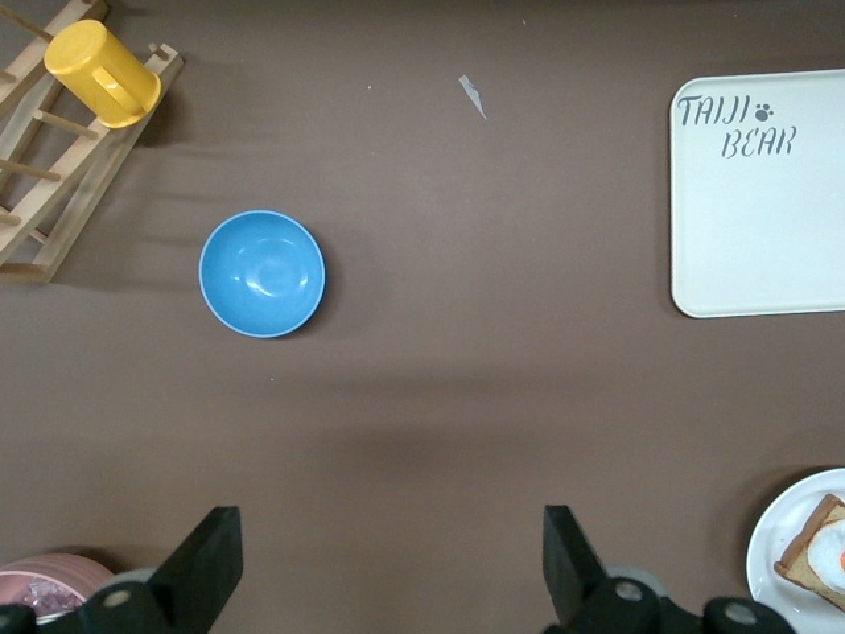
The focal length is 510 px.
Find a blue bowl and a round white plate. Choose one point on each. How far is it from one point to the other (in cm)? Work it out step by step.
Blue bowl: at (262, 270), depth ~ 58.0 cm
Round white plate: at (808, 613), depth ~ 60.8 cm
Offset across the image ~ 76.2 cm
Depth offset = 60.8 - 58.0 = 2.8 cm
Straight-line distance = sqrt(offset across the image**2 + depth offset**2) = sqrt(76.2**2 + 2.8**2) = 76.3 cm
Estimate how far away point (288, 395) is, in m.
0.607
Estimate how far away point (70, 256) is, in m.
0.595
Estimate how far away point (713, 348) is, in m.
0.593
